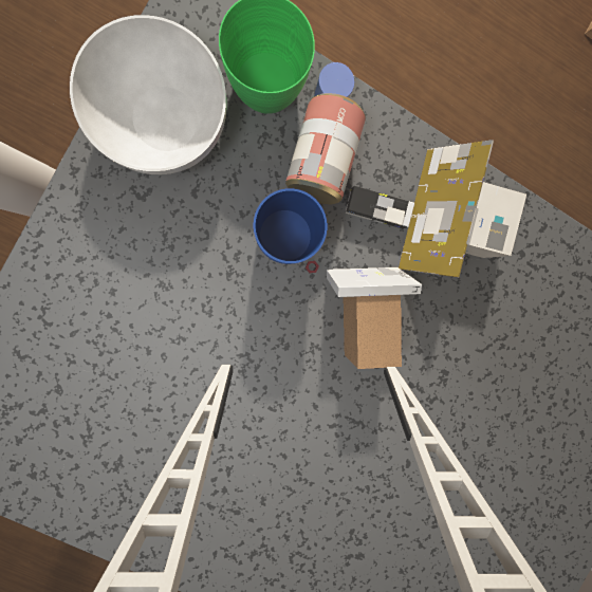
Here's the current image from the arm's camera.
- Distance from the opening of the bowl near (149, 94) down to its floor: 6 cm
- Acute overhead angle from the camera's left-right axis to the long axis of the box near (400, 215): 14°
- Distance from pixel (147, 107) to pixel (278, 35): 19 cm
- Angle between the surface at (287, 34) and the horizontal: 79°
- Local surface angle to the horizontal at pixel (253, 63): 1°
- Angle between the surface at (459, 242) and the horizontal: 53°
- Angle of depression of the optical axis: 84°
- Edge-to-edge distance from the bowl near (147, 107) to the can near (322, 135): 9 cm
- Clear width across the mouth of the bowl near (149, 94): 16 cm
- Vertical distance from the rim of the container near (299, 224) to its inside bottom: 9 cm
